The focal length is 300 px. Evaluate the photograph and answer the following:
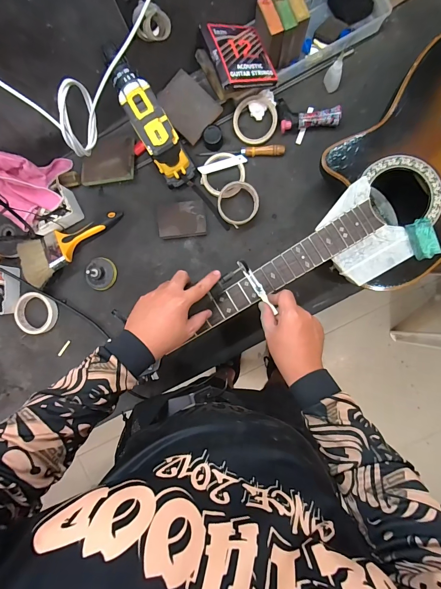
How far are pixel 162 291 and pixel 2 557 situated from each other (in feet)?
1.114

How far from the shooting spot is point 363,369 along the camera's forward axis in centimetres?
137.3

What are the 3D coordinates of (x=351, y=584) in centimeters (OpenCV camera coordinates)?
(9.0, 19.9, 20.7)

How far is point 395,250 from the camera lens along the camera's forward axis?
0.531 meters

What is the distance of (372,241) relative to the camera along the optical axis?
21.07 inches

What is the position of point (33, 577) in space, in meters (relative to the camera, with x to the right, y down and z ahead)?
(-0.114, 0.173, 0.184)

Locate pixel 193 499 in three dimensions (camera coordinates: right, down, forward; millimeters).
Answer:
(-23, 173, 254)

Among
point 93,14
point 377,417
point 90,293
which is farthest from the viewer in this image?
point 377,417

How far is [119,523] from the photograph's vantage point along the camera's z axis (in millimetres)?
216

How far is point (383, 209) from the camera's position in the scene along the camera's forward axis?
61.9 cm

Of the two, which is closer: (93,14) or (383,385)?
(93,14)

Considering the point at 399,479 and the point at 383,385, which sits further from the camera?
the point at 383,385

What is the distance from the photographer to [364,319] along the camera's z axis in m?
1.363

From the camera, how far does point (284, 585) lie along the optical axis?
209 mm

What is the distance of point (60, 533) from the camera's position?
213 mm

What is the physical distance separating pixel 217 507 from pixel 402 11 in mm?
936

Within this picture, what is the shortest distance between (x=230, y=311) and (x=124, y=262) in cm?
28.2

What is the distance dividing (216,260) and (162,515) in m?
0.501

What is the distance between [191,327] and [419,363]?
1.292 m

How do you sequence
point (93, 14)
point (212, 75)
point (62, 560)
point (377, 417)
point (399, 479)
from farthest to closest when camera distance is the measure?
1. point (377, 417)
2. point (212, 75)
3. point (93, 14)
4. point (399, 479)
5. point (62, 560)

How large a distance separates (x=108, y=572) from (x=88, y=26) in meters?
0.659

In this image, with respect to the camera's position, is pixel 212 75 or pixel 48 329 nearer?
pixel 212 75

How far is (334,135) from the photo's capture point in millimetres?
638
